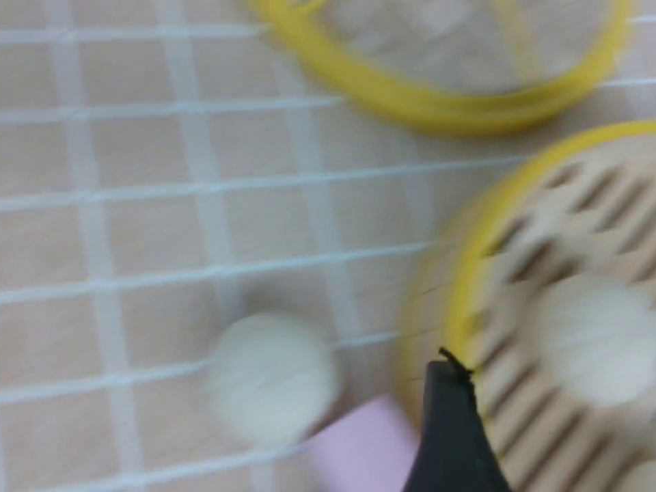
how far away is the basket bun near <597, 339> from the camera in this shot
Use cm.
22.4 centimeters

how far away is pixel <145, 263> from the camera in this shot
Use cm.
25.6 centimeters

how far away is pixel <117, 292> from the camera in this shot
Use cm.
25.0 centimeters

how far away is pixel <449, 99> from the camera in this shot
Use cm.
28.9 centimeters

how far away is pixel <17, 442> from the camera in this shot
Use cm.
23.0 centimeters

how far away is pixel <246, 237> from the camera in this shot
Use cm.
26.7 centimeters

